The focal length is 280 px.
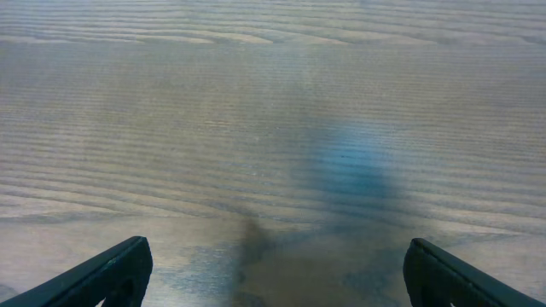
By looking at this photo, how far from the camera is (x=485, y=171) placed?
19.8 centimetres

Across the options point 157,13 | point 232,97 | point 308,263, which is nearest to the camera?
point 308,263

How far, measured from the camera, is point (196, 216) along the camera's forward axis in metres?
0.192

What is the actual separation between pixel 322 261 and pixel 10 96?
0.314 m

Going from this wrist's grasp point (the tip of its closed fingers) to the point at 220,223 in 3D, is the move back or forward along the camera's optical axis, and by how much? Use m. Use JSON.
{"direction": "forward", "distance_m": 0.093}

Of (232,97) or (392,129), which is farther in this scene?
(232,97)

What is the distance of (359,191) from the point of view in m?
0.195

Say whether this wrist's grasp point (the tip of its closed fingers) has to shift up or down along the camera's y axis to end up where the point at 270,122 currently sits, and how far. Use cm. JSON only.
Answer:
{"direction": "up", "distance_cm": 6.0}

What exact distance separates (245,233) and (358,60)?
186 mm

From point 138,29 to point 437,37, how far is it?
0.308m

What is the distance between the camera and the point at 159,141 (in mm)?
224

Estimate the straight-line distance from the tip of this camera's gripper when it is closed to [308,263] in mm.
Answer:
88

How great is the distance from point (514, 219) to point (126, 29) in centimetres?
38.4

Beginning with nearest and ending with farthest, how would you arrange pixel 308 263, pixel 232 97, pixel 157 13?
pixel 308 263 < pixel 232 97 < pixel 157 13

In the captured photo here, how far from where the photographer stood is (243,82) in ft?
0.825

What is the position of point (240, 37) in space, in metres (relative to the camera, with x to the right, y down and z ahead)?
(-0.036, -0.118, 0.282)

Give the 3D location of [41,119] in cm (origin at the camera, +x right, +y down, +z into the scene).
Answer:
(-20.7, -3.0, 24.2)

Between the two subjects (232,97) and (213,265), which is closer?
(213,265)

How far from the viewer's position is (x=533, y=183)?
0.629 feet

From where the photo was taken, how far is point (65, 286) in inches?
2.37

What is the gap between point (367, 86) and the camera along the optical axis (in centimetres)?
24.2

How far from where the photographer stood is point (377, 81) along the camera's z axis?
0.244m

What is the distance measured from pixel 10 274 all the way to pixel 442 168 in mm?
302

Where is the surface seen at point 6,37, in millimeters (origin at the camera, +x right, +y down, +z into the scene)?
(-295, -128, 301)

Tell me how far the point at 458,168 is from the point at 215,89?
0.205 meters

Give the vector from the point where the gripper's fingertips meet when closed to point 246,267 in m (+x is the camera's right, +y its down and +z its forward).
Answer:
(-0.017, 0.038, 0.079)
